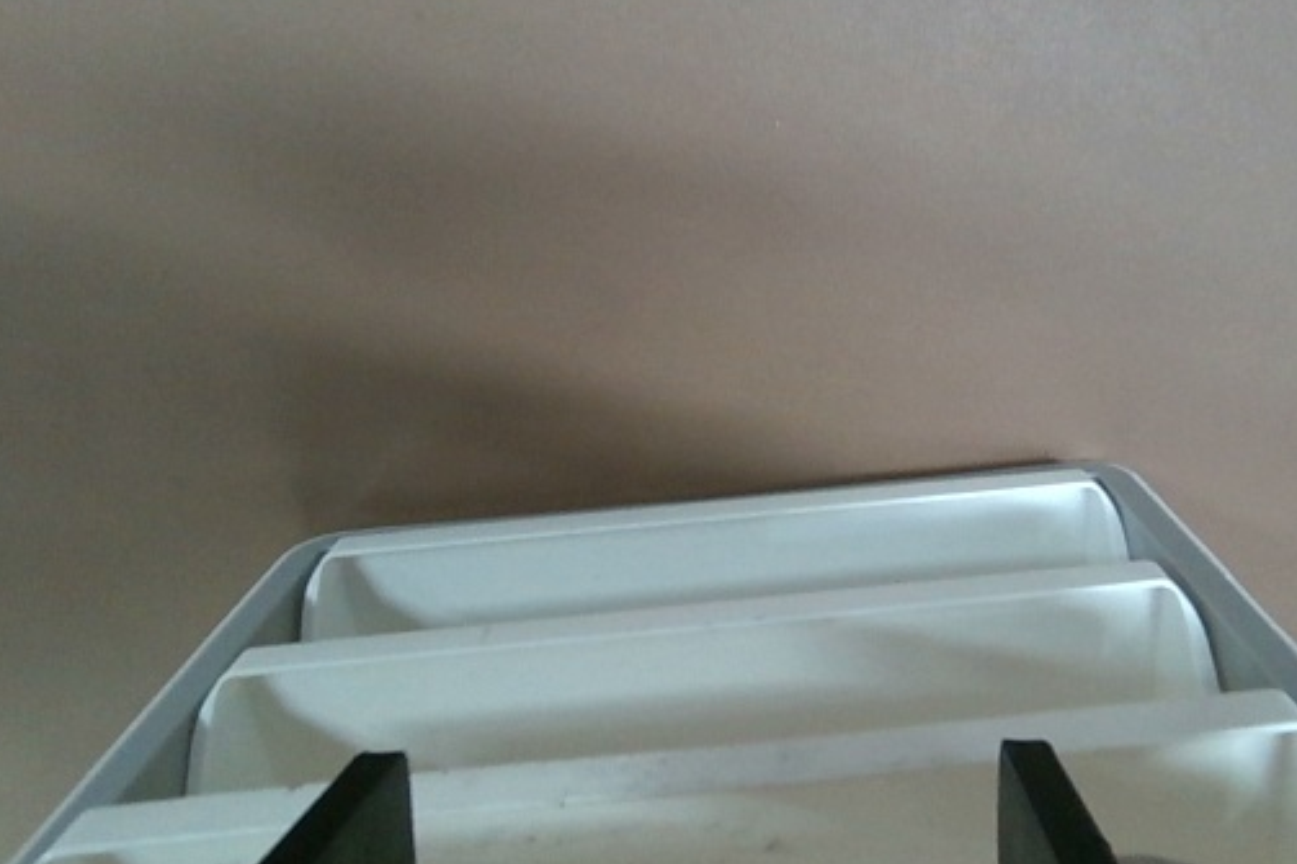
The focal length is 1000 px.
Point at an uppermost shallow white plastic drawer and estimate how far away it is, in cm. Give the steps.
Location: (586, 560)
Edges: (308, 590), (1114, 511)
Span in pixels = sqrt((1114 - 308)^2 + (590 - 511)^2) = 810 px
True span: about 25.2 cm
Depth = focal length * true span / span in pixels = 1000 * 25.2 / 810 = 31.1 cm
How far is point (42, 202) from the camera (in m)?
0.30
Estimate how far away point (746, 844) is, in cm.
19.6
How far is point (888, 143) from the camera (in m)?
0.30
